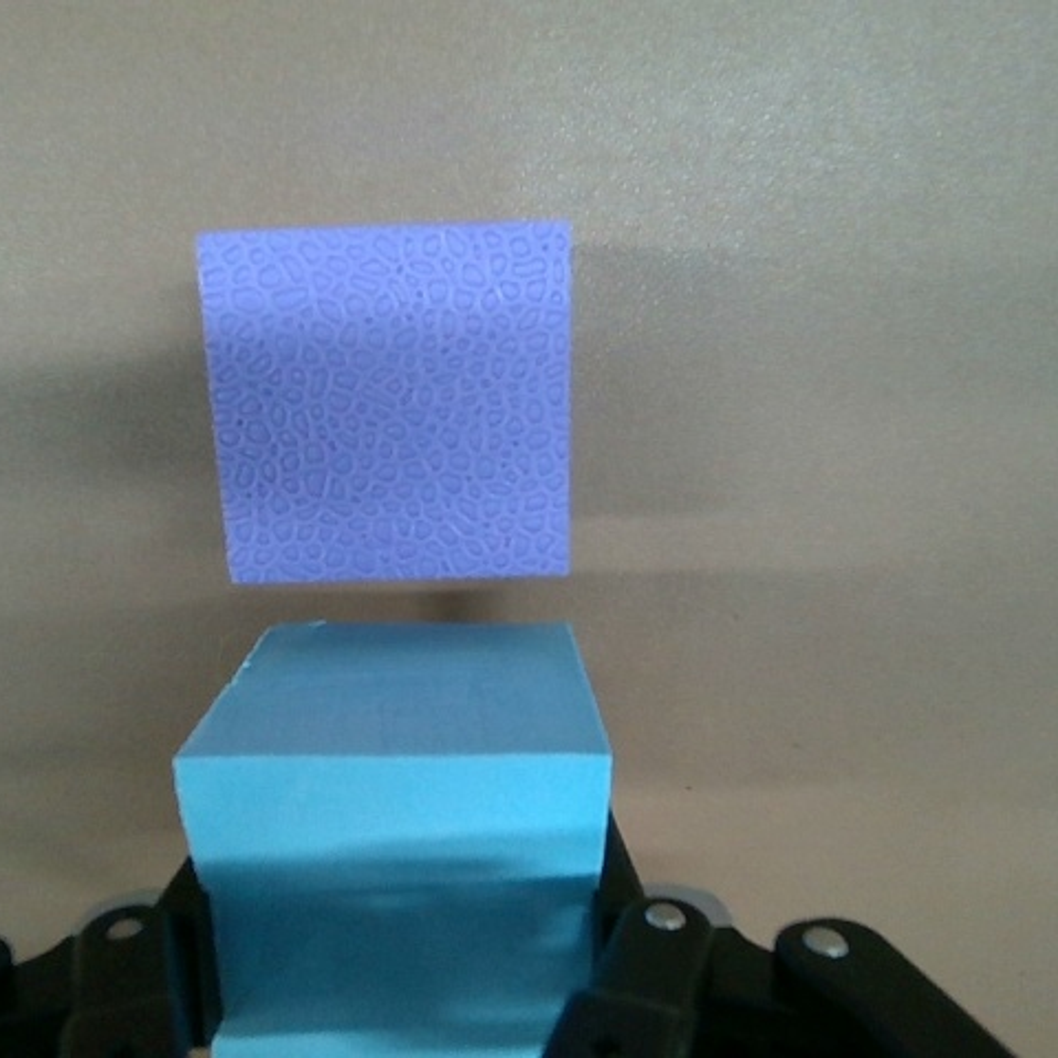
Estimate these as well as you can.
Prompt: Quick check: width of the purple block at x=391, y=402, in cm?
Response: 5.7

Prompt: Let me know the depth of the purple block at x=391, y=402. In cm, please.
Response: 13.6

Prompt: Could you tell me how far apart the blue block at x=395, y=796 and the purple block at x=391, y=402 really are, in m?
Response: 0.060

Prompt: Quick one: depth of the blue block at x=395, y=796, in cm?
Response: 11.7

